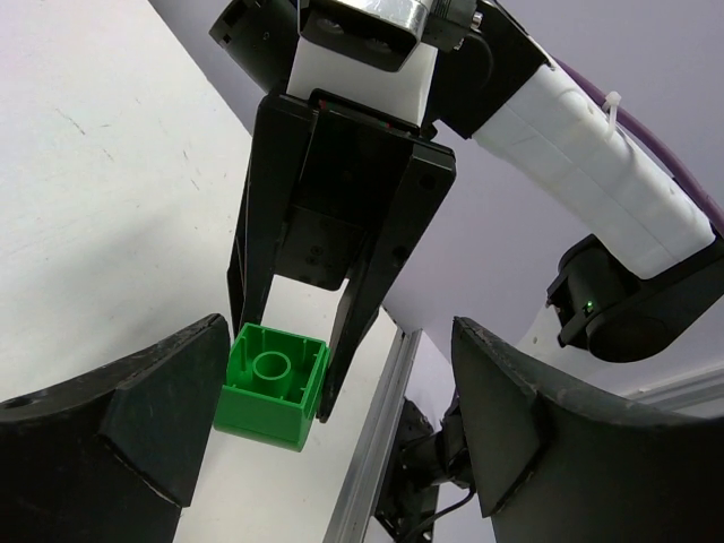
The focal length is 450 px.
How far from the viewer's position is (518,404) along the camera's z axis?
0.280ft

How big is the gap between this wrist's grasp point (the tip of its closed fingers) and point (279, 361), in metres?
0.026

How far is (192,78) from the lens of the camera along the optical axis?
24.80 inches

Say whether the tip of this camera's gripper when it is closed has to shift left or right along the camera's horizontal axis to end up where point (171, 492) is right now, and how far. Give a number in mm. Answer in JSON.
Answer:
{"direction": "left", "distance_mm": 38}

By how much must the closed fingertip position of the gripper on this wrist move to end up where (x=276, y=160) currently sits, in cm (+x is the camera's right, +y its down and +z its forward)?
(-2.5, -6.3, 2.6)

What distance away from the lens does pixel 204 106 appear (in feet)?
2.040

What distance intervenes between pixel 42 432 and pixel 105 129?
0.489 metres

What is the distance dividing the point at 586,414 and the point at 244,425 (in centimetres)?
11.3

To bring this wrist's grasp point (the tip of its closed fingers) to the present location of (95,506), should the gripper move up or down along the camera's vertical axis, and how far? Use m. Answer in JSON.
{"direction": "down", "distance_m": 0.022}

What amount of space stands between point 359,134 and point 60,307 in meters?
0.297

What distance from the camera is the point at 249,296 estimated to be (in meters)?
0.184

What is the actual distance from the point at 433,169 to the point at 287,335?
0.281 feet

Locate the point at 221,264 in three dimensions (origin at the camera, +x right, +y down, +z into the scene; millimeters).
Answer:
(-151, -13, 507)

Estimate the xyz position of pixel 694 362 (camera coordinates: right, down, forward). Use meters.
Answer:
(0.538, 0.137, 0.693)

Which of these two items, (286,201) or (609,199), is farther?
(609,199)

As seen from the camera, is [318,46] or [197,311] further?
[197,311]

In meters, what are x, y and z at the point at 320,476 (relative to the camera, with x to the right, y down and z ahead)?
(-0.035, 0.217, 0.478)

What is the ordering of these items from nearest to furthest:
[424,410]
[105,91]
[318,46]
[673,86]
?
[318,46]
[105,91]
[673,86]
[424,410]

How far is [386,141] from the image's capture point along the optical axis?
18.3 centimetres

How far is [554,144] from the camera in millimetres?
257

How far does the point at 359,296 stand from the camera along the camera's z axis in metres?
0.190

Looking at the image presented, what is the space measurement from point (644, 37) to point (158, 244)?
598 mm

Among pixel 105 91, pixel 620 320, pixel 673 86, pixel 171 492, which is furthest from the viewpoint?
pixel 673 86

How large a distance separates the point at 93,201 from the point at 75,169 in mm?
36

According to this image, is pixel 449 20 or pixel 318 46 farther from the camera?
pixel 318 46

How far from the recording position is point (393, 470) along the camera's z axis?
564mm

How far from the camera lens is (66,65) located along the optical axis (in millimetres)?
461
